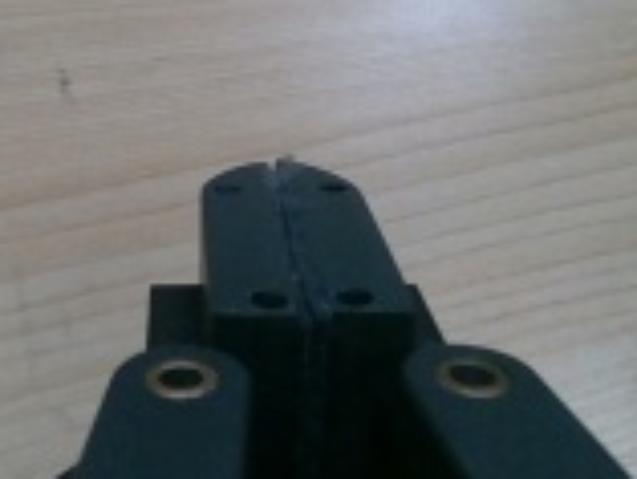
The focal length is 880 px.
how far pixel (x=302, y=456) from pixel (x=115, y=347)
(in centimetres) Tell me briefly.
Pixel (x=302, y=456) and pixel (x=115, y=347) are 11.9 cm apart.
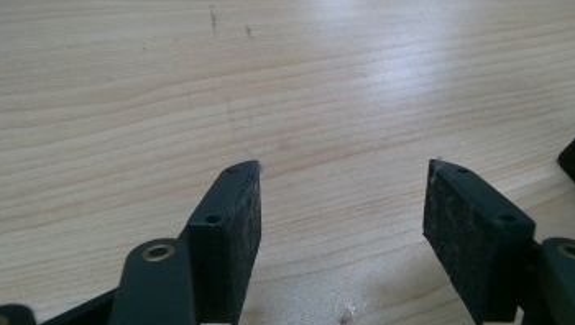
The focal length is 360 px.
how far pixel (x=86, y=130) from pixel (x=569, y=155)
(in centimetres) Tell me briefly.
Pixel (x=86, y=130) and pixel (x=569, y=155) are 22.5 cm apart.
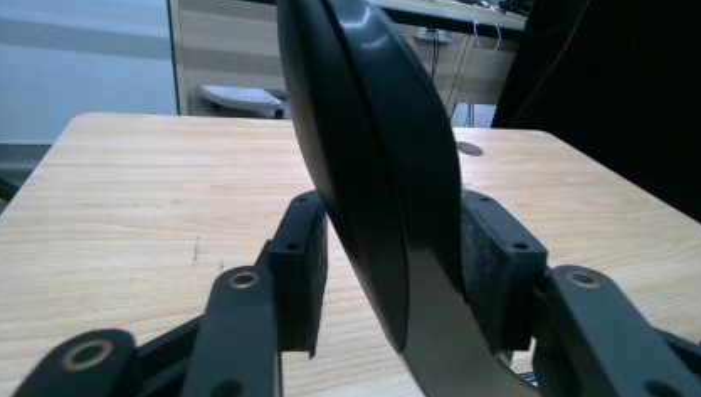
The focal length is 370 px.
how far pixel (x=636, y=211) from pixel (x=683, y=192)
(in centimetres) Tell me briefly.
Pixel (x=636, y=211) and pixel (x=683, y=192) are 95.7 cm apart.
